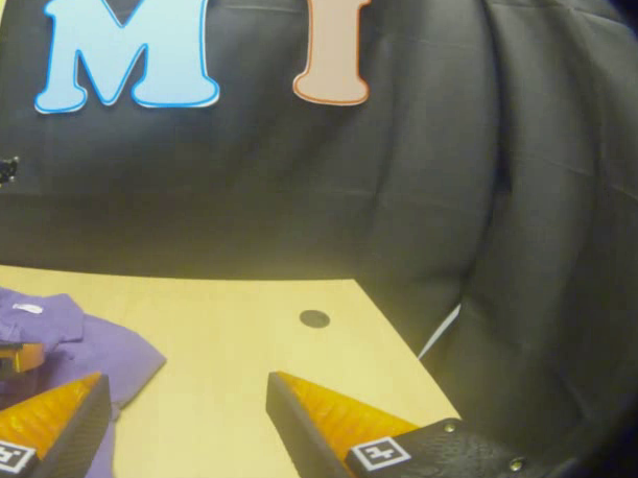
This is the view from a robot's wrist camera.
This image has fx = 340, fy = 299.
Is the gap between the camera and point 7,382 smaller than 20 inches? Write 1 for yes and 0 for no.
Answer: 1
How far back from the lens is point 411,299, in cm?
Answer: 74.9 centimeters
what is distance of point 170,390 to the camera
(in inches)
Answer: 13.5 inches
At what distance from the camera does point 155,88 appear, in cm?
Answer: 44.3 centimeters
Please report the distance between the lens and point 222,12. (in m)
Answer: 0.427 meters
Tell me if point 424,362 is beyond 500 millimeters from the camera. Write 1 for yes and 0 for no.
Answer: 1
